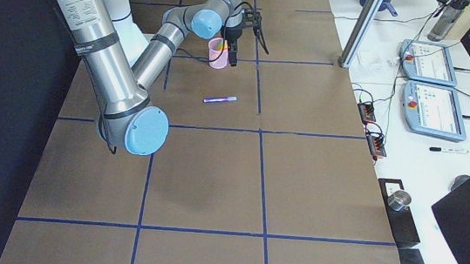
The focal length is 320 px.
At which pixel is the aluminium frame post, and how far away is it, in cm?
(367, 21), 123.9 cm
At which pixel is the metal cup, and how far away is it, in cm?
(399, 199), 108.9 cm
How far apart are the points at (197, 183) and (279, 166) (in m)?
0.300
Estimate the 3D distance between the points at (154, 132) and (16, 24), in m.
0.711
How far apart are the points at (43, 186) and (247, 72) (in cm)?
92.9
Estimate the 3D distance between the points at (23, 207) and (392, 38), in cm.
189.4
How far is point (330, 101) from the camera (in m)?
1.326
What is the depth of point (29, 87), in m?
1.225
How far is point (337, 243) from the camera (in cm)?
99.2
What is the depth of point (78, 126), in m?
1.250
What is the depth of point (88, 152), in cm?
118.3
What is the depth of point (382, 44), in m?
1.688
